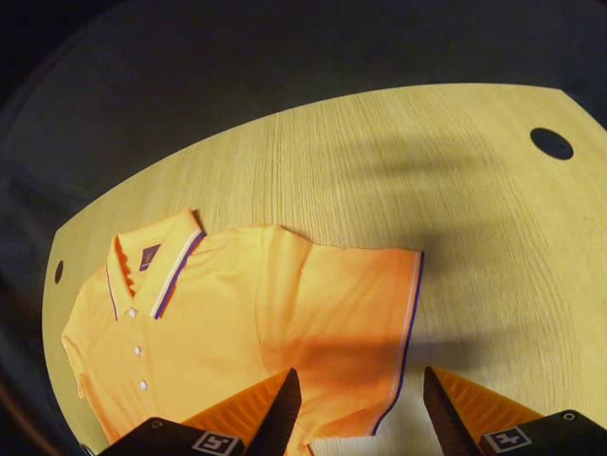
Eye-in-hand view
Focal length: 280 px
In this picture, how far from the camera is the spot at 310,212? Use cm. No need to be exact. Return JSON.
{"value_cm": 22}
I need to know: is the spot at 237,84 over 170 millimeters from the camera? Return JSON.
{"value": true}
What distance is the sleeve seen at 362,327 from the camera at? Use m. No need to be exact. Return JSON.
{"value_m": 0.16}
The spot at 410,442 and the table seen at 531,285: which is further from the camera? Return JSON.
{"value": "table seen at 531,285"}
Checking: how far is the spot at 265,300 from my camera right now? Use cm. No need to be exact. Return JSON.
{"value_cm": 19}
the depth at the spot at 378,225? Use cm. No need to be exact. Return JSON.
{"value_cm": 19}
